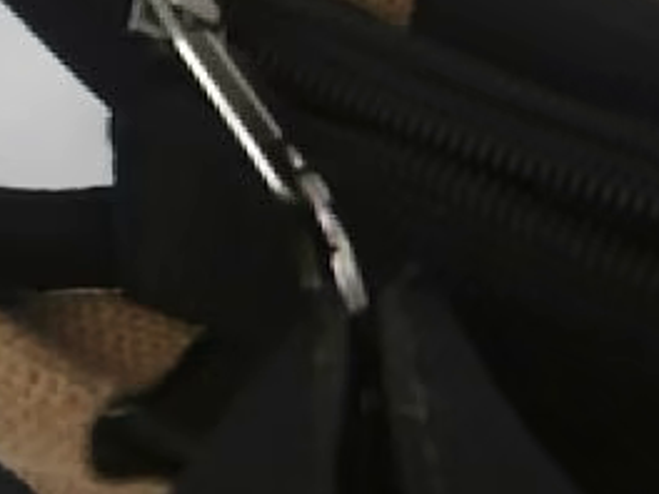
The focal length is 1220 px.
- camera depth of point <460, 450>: 8.9 cm
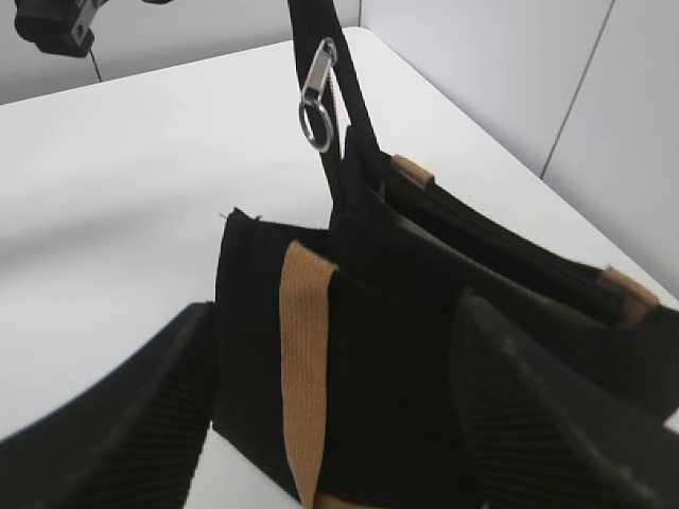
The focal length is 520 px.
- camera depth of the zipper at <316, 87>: 23.4 cm
